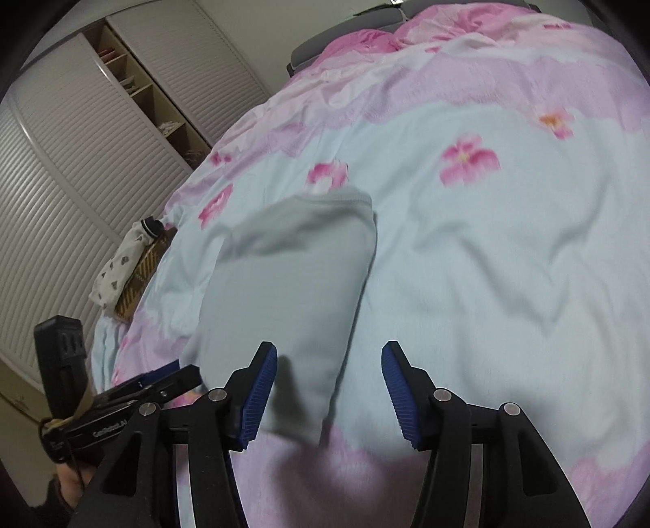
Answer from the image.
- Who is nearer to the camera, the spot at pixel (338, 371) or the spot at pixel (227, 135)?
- the spot at pixel (338, 371)
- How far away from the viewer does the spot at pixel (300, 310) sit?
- 154 millimetres
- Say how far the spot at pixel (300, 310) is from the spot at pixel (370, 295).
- 44 millimetres
